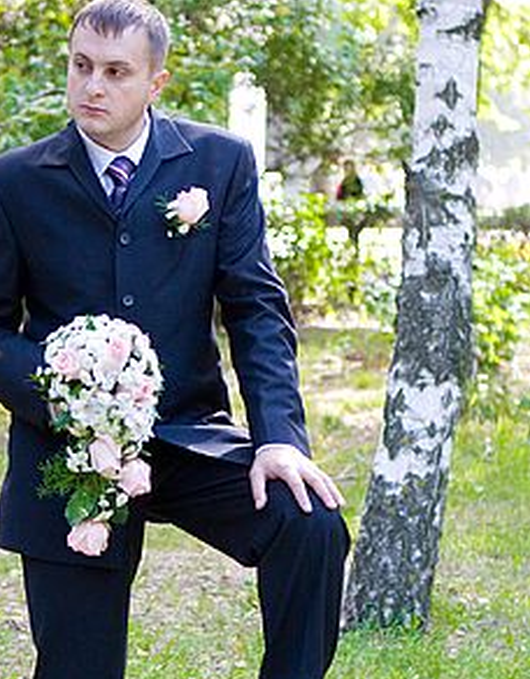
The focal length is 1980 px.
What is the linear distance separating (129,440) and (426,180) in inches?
157

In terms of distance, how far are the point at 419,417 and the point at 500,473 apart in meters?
3.93

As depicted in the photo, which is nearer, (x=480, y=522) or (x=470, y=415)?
(x=480, y=522)

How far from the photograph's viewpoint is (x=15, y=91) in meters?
11.7

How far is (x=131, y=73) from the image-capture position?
419cm

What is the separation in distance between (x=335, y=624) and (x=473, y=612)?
437cm

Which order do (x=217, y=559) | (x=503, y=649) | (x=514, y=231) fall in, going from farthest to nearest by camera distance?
(x=514, y=231)
(x=217, y=559)
(x=503, y=649)

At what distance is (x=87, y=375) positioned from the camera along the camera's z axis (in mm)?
3992

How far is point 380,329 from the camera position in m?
16.9

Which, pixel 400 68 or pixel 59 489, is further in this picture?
pixel 400 68

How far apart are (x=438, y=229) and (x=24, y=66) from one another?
5.54 metres

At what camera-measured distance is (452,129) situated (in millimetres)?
7776

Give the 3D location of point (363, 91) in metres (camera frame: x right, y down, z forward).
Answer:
(0.99, -2.47, 20.08)

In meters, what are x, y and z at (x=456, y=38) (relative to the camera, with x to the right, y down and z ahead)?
(0.74, -1.16, 7.74)

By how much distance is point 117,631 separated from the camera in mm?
4373

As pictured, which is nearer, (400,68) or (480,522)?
(480,522)

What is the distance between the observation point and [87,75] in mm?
4198

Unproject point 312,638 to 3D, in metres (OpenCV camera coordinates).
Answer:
(0.10, 0.61, 4.00)

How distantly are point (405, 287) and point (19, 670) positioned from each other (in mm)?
2115

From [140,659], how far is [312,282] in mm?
10233

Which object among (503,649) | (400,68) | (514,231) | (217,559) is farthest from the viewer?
(514,231)

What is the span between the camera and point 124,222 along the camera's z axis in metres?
4.28

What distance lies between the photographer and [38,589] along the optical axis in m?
4.33
